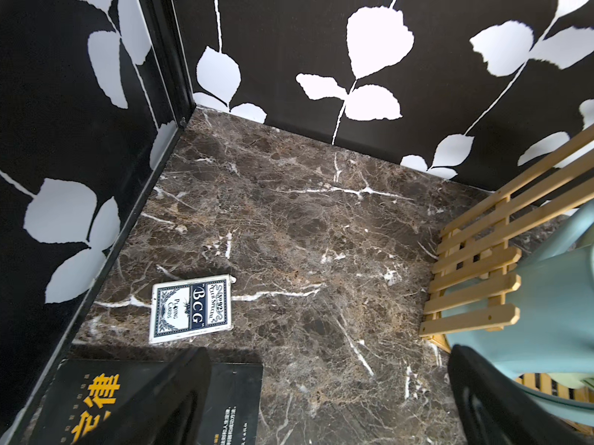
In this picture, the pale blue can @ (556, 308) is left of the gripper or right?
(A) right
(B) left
(A)
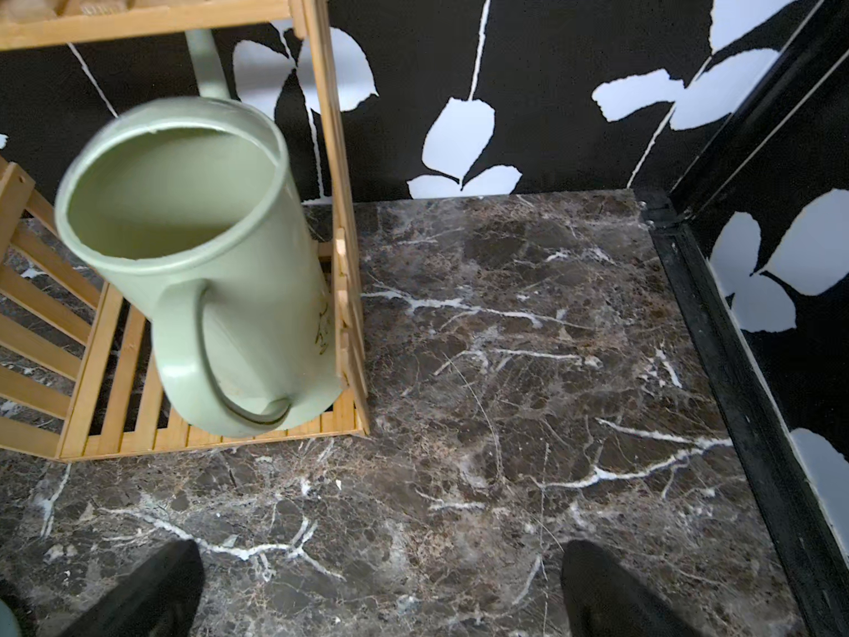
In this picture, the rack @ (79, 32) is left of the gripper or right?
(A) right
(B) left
(B)
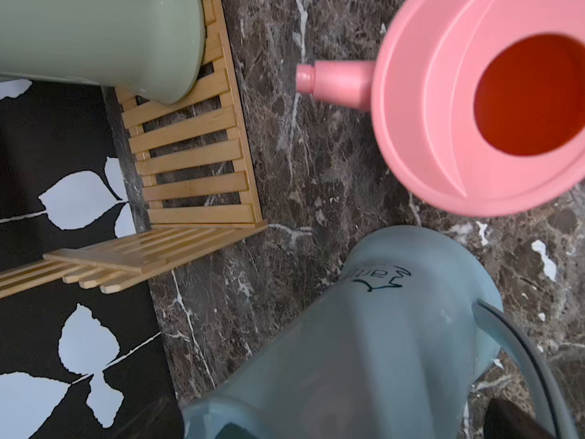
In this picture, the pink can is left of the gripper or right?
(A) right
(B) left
(A)
